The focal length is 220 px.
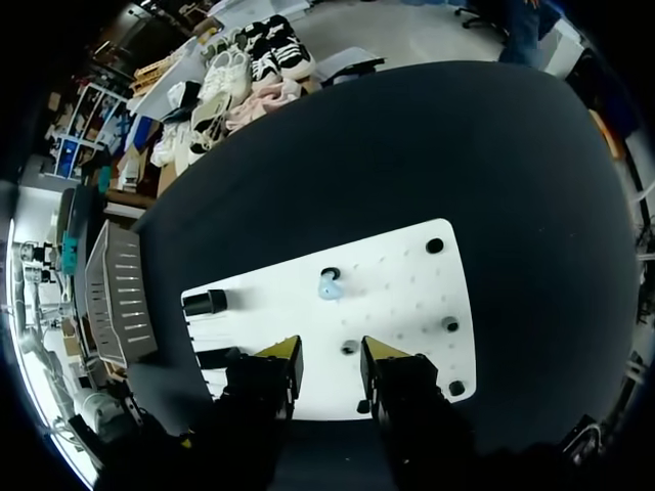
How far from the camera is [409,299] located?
15.2cm

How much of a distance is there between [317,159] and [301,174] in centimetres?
2.1

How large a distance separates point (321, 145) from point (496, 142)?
0.172 m

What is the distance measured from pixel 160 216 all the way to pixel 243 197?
18.8 centimetres

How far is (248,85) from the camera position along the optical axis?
19.63 inches

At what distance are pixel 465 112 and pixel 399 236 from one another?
0.151 m

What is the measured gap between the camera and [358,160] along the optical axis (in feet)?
0.571

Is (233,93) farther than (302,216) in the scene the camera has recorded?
Yes

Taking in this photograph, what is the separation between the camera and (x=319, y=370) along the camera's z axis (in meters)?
0.168

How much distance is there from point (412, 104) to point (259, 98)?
1.440 ft

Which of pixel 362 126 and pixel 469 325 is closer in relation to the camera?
pixel 469 325

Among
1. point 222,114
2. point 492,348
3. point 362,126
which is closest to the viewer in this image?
point 492,348

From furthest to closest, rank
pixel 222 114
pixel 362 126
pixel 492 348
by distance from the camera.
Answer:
pixel 222 114, pixel 362 126, pixel 492 348

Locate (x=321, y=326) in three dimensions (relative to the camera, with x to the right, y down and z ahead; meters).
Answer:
(-0.008, 0.057, 0.169)

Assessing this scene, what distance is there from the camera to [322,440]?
173mm

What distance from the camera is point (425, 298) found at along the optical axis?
149mm

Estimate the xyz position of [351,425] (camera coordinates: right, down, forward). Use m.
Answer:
(0.019, 0.166, 0.165)

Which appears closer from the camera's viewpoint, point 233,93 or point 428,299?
point 428,299

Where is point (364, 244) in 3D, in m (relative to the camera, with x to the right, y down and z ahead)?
(0.025, -0.009, 0.163)

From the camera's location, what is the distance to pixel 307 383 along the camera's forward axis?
0.171 meters

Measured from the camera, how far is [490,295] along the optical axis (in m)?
0.138

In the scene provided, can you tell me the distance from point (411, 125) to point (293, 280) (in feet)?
0.580

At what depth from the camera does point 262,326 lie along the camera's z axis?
18.5 centimetres
